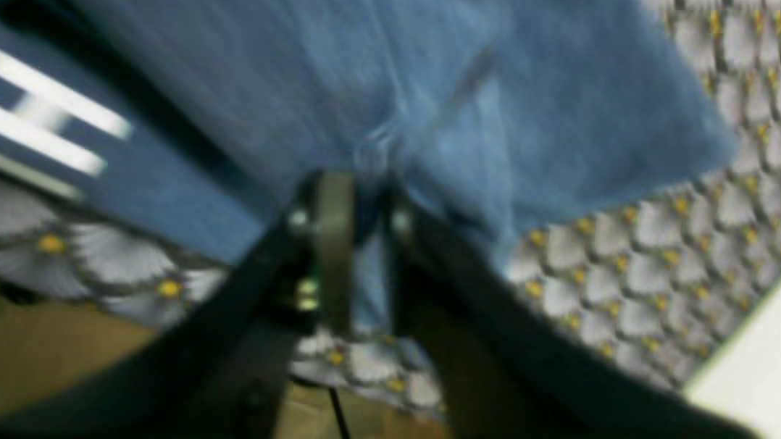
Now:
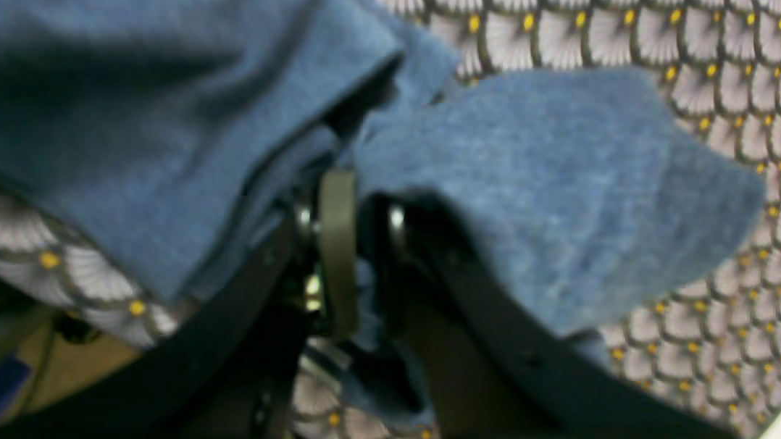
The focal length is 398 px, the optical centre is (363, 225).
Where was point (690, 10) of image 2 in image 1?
out of view
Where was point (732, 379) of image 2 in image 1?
[749, 198]
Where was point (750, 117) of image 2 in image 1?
out of view
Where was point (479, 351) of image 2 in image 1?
on the gripper
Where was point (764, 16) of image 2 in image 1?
out of view
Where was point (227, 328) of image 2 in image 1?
on the gripper
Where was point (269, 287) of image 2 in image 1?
on the gripper
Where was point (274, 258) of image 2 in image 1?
on the gripper
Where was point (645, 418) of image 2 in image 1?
on the gripper
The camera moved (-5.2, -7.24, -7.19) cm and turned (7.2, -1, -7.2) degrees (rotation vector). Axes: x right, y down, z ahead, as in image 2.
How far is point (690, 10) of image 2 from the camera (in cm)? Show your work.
Match in image 1: out of view, so can't triangulate
Depth ≈ 19.9 cm
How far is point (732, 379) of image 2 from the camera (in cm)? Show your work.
Match in image 1: (749, 198)
Lens distortion: small
Without the rotation = (749, 198) rotated by (-7.2, 1, 7.2) degrees = (763, 298)
Disparity in y = 298 − 379 = -81 px
Pixels from centre = 298 − 225 = 73 px
Depth = (focal length × move down − pixels from centre × move ahead) / disparity = (398 × (-7.24) − 73 × (-7.19)) / (-81) = (-2881.52 − (-524.87)) / (-81) = -2356.65 / (-81) = 29.1 cm
